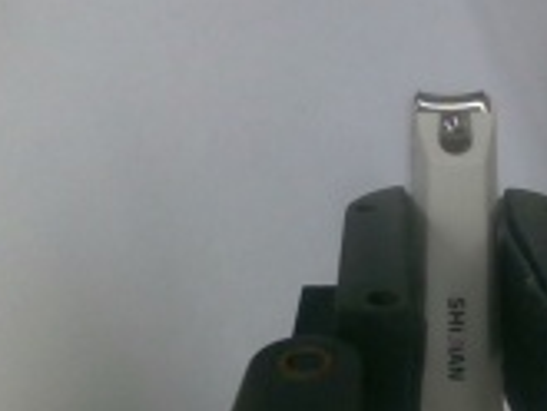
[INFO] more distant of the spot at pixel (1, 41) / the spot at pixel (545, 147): spot at pixel (1, 41)
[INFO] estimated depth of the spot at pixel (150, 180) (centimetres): 19
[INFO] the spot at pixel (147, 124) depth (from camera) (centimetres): 20
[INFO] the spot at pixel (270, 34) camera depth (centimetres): 20
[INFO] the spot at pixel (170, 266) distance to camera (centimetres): 18
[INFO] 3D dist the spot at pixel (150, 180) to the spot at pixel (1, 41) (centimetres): 7
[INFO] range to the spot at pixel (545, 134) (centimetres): 17
